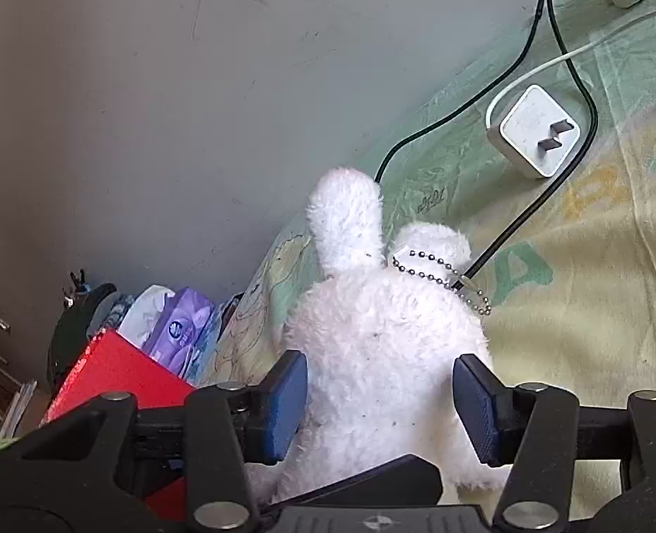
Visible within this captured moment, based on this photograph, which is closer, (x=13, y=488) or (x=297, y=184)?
(x=13, y=488)

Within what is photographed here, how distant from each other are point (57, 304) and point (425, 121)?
1219mm

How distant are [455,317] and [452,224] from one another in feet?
0.523

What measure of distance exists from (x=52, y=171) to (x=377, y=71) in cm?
67.6

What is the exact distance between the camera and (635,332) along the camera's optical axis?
0.146m

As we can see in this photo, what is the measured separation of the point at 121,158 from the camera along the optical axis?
2.612 ft

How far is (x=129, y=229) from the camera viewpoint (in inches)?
36.77

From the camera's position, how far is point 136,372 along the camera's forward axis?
279 millimetres

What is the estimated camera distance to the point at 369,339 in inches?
6.29

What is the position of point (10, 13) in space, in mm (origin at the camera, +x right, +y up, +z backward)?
(-508, 378, -644)

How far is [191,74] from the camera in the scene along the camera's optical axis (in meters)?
0.634

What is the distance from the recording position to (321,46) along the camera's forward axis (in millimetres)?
547

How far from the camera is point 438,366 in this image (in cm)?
15.6

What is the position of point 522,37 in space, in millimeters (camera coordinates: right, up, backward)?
(171, 204, -417)

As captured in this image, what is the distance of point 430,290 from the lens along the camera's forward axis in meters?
0.167

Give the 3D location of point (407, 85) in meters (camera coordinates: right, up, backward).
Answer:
(0.085, 0.197, -0.546)

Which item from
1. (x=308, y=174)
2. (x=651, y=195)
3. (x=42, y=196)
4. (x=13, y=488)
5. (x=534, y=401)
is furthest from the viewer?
(x=42, y=196)

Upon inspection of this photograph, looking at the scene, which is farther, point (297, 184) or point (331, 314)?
point (297, 184)

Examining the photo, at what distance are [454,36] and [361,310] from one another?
1.381 ft

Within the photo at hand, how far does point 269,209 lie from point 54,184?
0.481m

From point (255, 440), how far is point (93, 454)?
38 mm

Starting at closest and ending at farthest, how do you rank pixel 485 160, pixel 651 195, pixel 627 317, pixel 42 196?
pixel 627 317 → pixel 651 195 → pixel 485 160 → pixel 42 196

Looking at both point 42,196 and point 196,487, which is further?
point 42,196
